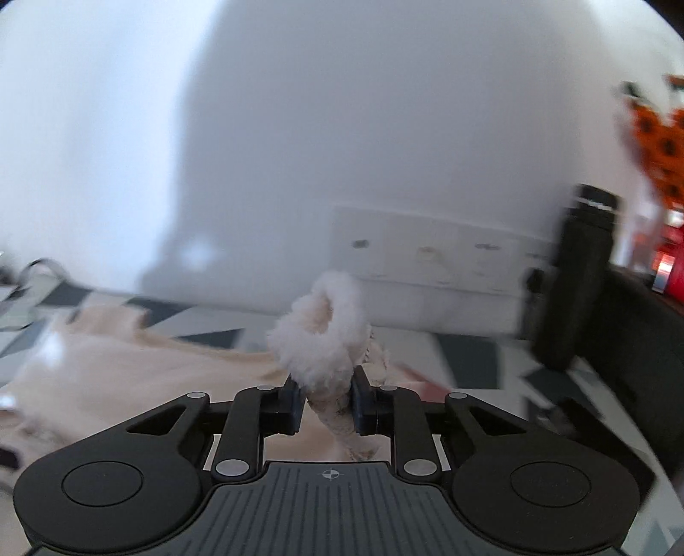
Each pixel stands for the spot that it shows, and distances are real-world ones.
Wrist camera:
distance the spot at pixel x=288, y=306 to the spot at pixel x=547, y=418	36 cm
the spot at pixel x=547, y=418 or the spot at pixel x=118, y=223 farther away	The spot at pixel x=118, y=223
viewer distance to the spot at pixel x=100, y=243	42 cm
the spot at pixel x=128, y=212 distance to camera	40 cm
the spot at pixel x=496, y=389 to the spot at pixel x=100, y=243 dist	60 cm
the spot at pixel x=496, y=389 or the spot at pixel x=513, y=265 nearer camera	The spot at pixel x=496, y=389
